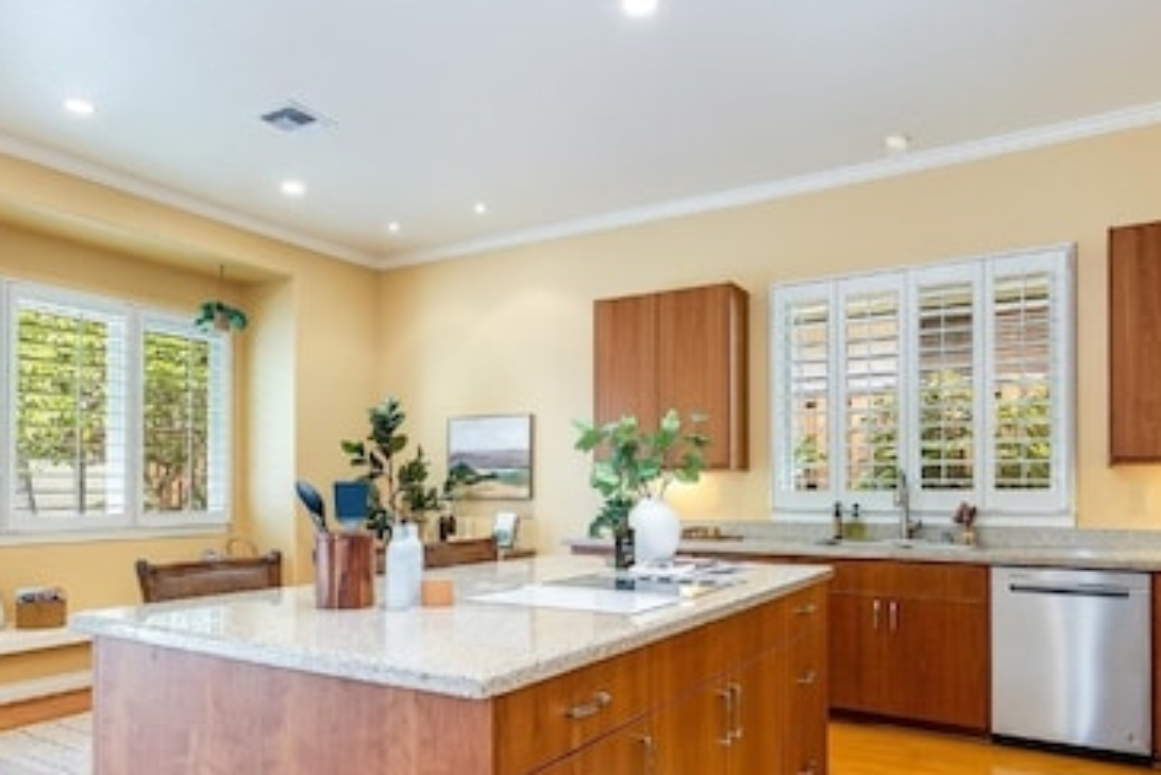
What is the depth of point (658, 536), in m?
2.694
